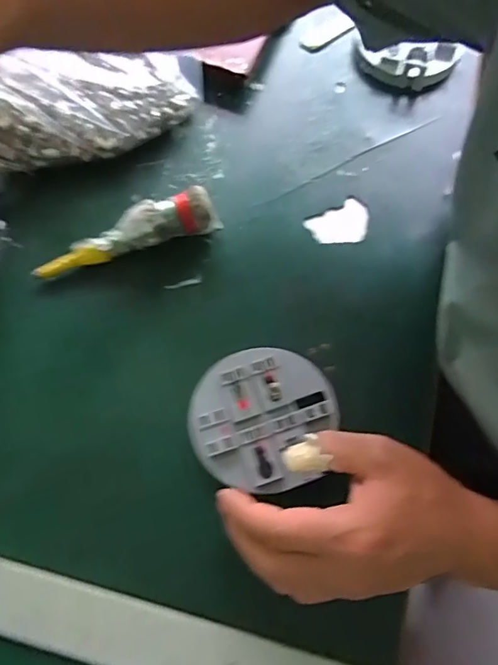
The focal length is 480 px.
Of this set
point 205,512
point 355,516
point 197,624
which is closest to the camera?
point 355,516

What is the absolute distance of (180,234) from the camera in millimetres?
407

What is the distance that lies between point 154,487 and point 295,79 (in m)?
0.399

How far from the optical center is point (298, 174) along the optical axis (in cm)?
44.0

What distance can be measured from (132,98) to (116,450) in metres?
0.300

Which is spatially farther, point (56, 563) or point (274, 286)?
point (274, 286)

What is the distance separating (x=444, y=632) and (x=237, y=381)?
335mm

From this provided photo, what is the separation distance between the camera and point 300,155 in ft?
1.463

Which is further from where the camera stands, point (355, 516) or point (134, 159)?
point (134, 159)

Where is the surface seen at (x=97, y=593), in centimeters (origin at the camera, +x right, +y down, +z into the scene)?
(-10.2, 17.7, 32.8)

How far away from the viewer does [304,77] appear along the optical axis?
47.4cm

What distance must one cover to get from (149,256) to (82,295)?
0.210ft

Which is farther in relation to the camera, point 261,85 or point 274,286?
point 261,85

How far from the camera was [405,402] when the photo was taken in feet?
1.258

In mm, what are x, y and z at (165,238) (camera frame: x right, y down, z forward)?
(-69, -78, 399)

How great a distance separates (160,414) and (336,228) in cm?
21.9

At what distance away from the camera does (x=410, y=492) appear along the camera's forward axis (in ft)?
0.929

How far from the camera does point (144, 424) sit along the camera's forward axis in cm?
39.8

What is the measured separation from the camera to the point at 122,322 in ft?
1.315

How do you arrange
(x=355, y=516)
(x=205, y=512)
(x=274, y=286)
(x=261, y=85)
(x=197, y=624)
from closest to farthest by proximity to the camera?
1. (x=355, y=516)
2. (x=197, y=624)
3. (x=205, y=512)
4. (x=274, y=286)
5. (x=261, y=85)

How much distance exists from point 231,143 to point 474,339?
0.274 meters

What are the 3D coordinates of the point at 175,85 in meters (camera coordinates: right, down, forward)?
(-0.068, -0.226, 0.443)

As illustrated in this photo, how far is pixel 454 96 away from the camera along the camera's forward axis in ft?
1.515
